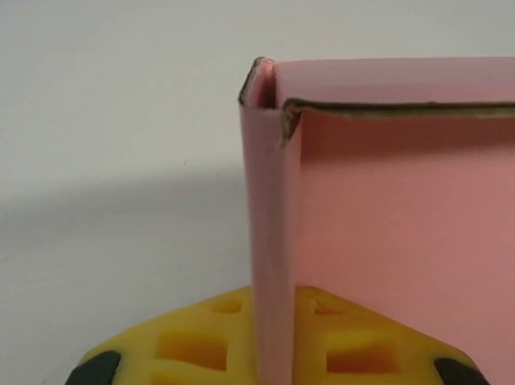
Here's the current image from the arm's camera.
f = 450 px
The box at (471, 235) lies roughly 2.1 inches from the fingertips.
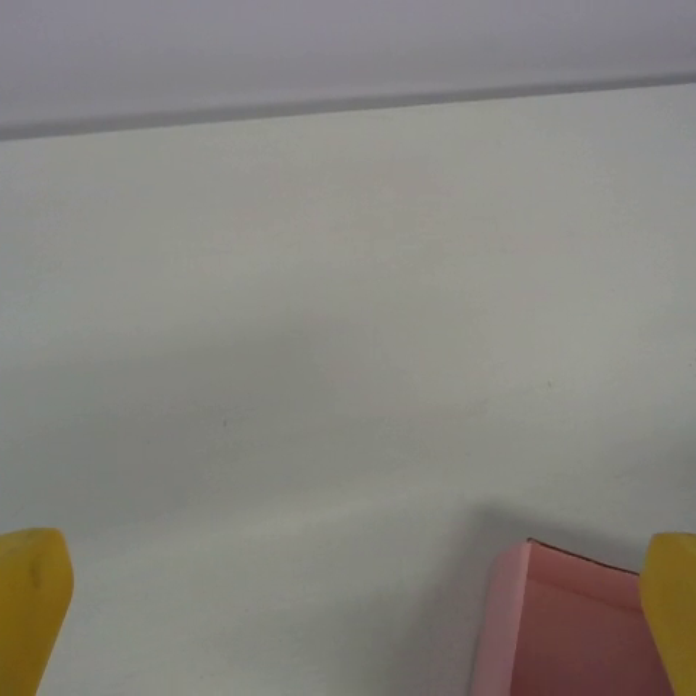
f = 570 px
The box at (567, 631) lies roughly 9.1 inches from the fingertips.
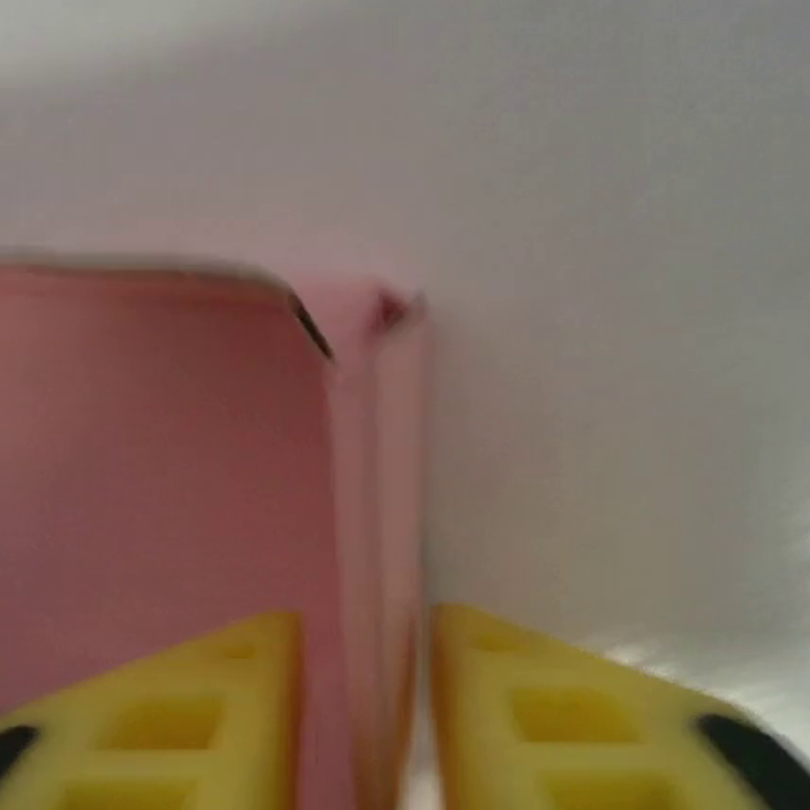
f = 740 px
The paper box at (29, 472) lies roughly 2.8 inches from the fingertips.
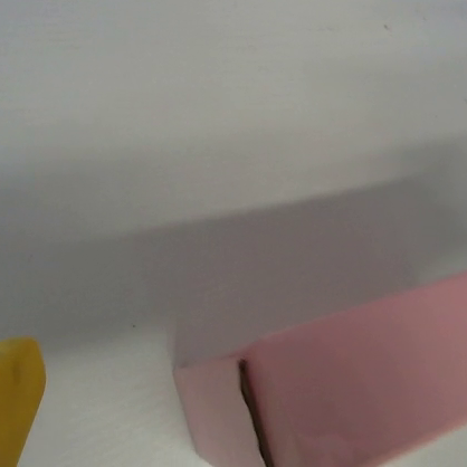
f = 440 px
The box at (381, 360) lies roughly 2.1 inches from the fingertips.
